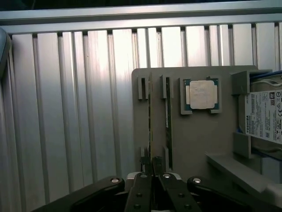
d(the grey holder at pixel (194, 141), the point at (138, 35)) - 19 cm
lens-to-silver processor chip at pixel (201, 94) distance - 26 cm
the point at (280, 140) camera depth - 20 cm
depth reading for the grey holder at pixel (194, 141) - 28 cm
the silver processor chip at pixel (201, 94) distance from the labelled drive at pixel (264, 115) - 8 cm
depth at the labelled drive at pixel (264, 115) - 22 cm
